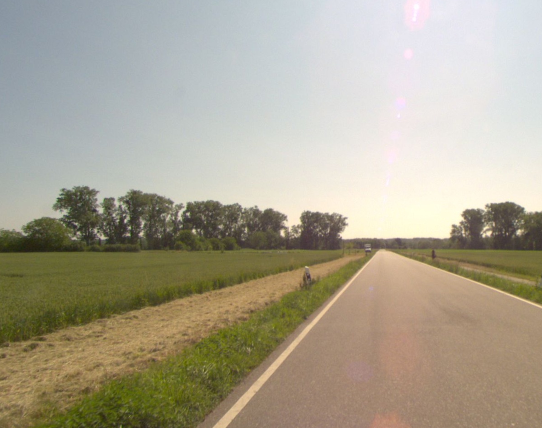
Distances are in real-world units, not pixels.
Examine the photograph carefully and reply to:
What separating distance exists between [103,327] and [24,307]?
227 centimetres

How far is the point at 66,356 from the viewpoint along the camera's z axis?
9.63 meters

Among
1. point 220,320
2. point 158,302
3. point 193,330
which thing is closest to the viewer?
point 193,330

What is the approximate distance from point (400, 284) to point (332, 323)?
879cm

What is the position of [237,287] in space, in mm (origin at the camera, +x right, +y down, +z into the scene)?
(-1432, 3889, 22545)

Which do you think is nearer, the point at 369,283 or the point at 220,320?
the point at 220,320

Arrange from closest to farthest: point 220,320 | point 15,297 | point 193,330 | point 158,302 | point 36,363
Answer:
point 36,363, point 193,330, point 220,320, point 158,302, point 15,297

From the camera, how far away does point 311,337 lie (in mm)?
7619

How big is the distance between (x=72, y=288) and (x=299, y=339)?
1496cm

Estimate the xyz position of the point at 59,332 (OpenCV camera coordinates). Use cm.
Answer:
(-504, 304, 1195)

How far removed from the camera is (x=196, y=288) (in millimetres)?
19174

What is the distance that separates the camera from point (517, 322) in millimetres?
7748

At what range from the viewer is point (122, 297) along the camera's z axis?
15.5 metres

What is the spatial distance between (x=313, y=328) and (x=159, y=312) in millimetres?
7746

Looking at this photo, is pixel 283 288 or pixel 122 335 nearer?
pixel 122 335

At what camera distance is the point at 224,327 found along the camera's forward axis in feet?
33.9

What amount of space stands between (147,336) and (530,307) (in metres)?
9.93

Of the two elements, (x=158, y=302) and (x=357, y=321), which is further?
(x=158, y=302)

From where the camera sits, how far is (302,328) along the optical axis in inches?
335

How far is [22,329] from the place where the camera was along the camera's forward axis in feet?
36.5

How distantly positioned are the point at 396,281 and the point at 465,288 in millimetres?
3820

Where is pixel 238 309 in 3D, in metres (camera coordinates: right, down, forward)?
(-0.91, 3.16, 14.19)

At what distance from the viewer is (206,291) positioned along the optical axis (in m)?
19.9
